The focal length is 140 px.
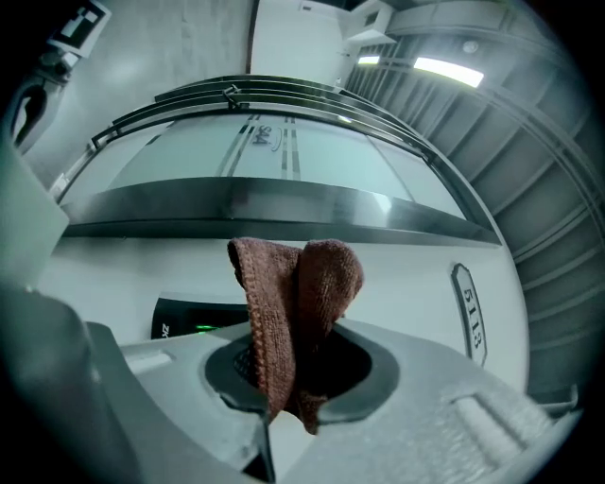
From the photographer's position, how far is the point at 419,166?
0.695 meters

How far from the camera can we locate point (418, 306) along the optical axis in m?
0.185

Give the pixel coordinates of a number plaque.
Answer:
(470,317)

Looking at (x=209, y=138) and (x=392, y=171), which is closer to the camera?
(x=209, y=138)

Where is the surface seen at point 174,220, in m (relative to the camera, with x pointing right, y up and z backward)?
(-0.157, 0.024, -0.139)

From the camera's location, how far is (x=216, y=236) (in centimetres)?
17.1

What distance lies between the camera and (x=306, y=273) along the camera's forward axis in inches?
3.20

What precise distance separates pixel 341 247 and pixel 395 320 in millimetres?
179

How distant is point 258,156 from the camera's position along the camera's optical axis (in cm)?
37.7

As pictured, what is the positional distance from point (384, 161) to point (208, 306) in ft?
2.531

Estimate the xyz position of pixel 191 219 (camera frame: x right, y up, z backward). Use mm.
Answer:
(-132, 24, -143)

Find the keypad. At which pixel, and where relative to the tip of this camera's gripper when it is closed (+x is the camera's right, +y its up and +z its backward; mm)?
(194, 319), offset (-86, -15, 11)

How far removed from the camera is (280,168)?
36.1cm

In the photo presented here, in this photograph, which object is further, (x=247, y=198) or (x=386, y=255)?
(x=386, y=255)

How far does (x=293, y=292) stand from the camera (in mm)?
83

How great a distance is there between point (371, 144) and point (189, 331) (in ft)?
3.093

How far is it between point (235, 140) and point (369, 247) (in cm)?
53.6

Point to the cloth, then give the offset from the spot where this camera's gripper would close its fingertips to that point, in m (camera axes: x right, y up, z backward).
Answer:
(298, 302), offset (0.004, 0.017, 0.028)

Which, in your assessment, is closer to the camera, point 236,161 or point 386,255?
point 386,255

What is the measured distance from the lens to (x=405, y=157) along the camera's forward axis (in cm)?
70.4
